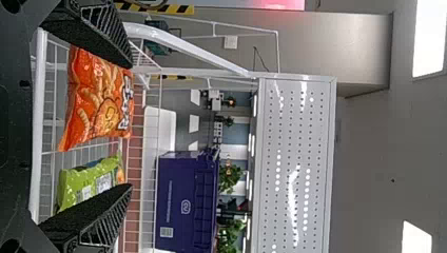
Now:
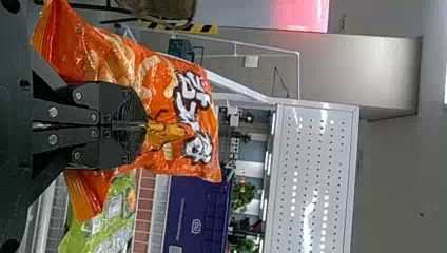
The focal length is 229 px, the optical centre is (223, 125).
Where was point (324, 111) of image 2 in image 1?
[303, 82]
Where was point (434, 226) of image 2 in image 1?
[403, 189]
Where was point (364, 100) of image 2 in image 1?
[340, 76]
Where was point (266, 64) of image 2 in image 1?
[245, 44]
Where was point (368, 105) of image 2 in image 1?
[343, 82]
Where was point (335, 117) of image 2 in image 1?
[314, 88]
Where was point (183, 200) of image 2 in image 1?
[171, 183]
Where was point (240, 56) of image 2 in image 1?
[219, 37]
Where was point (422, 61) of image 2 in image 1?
[393, 37]
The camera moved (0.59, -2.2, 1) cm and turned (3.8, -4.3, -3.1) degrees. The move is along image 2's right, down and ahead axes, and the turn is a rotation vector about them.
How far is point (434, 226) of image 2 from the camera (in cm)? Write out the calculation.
Match in image 1: (403, 189)
Lens distortion: small
Corrected for the turn = (403, 189) rotated by (-3.8, 4.3, 3.1) degrees = (433, 222)
Parallax in y = 222 - 226 = -4 px, too small to triangulate
Depth ≈ 173.0 cm
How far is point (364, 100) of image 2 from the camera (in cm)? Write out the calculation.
Match in image 1: (340, 76)
Lens distortion: small
Corrected for the turn = (340, 76) rotated by (-3.8, 4.3, 3.1) degrees = (363, 97)
Parallax in y = 97 - 100 = -3 px, too small to triangulate
Depth ≈ 204.8 cm
